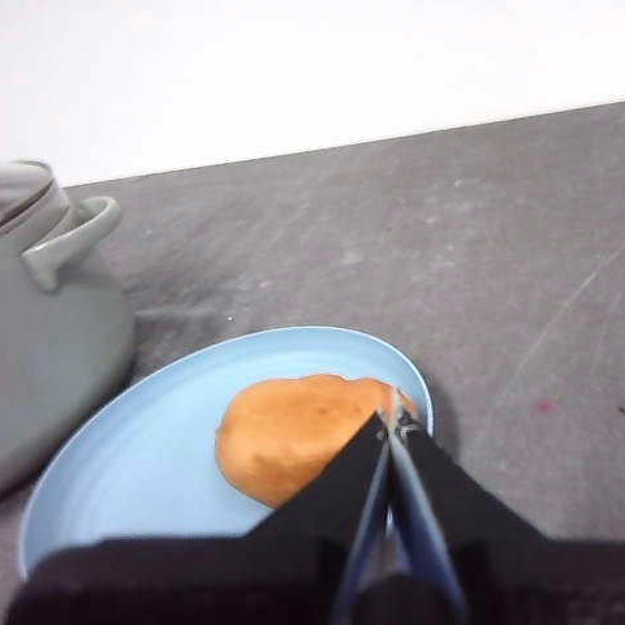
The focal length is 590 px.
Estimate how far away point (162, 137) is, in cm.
83.5
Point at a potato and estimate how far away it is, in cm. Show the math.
Position in the image: (291, 436)
Edge pixels: (225, 479), (343, 376)
Apparent span = sqrt((343 - 225)^2 + (479 - 376)^2) = 157 px
True span: about 6.9 cm
Depth = focal length * true span / apparent span = 590 * 6.9 / 157 = 25.9 cm
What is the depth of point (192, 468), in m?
0.314
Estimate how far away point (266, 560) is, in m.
0.055
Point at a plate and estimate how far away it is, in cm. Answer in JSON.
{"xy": [134, 462], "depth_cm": 32.4}
